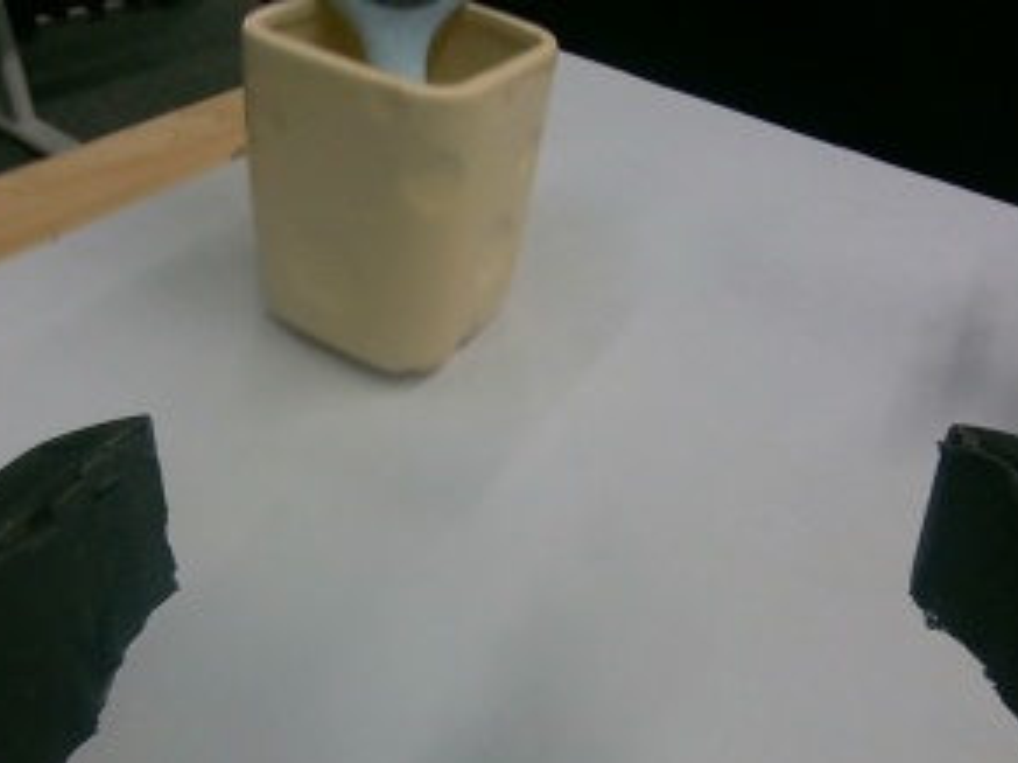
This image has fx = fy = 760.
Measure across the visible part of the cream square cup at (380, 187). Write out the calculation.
Real size ≈ 9.5 cm
Edges: (253, 187), (529, 187)
Size in the image = 529 − 253 = 276 px
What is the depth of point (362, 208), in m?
0.238
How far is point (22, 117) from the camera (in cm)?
153.5
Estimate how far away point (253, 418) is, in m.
0.265
